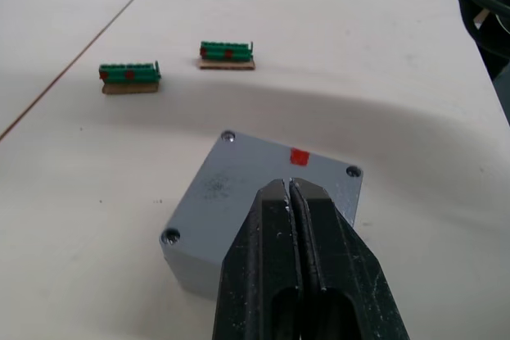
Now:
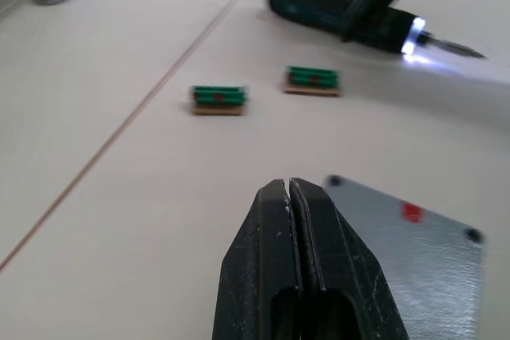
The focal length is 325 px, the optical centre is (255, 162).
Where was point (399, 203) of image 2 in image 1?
[289, 150]
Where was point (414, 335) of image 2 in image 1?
hidden
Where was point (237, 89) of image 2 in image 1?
[150, 66]
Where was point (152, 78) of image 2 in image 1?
[61, 62]
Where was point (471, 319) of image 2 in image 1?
hidden
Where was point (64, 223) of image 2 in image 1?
out of view
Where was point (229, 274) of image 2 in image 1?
on the gripper
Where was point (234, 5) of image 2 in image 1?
out of view
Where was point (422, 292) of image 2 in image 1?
hidden
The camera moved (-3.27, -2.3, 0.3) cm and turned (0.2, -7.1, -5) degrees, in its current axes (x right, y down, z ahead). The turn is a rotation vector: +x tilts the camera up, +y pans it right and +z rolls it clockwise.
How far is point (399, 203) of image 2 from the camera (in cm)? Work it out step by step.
Same point in image 1: (289, 150)
Lens distortion: small
Corrected for the turn = (289, 150) rotated by (-0.2, 7.1, 5) degrees = (331, 156)
Disparity in x = 331 − 399 = -68 px
Pixels from centre = 331 − 255 = 76 px
Depth = (focal length × move right − pixels from centre × move ahead) ÷ disparity = (325 × (-3.27) − 76 × 0.3) ÷ (-68) = (-1062.75 − 22.8) ÷ (-68) = -1085.55 ÷ (-68) = 16.0 cm
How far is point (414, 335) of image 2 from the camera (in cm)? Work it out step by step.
Same point in image 1: hidden, so can't triangulate
Estimated depth ≈ 11.9 cm
